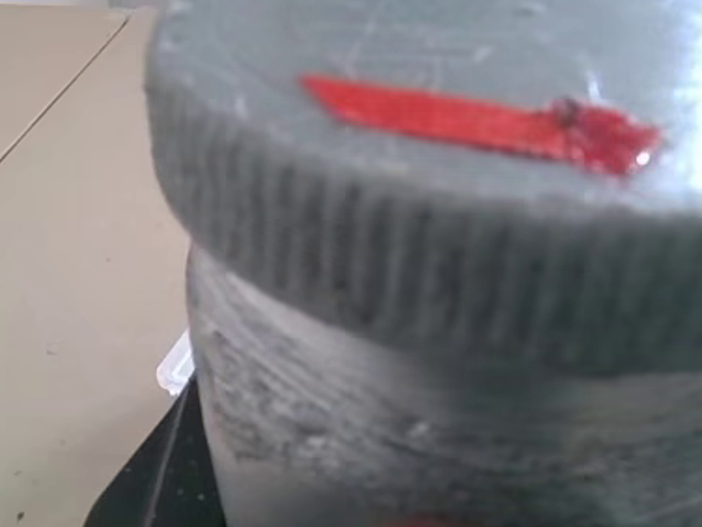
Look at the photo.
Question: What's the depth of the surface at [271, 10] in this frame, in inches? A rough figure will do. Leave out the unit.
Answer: 3

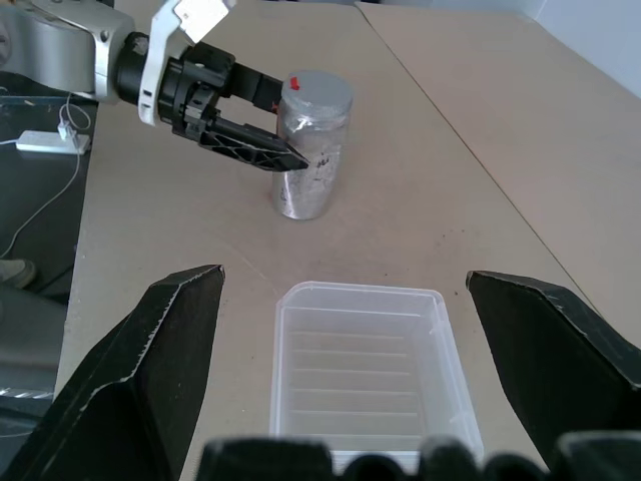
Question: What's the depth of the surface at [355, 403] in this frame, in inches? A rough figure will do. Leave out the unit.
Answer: 10

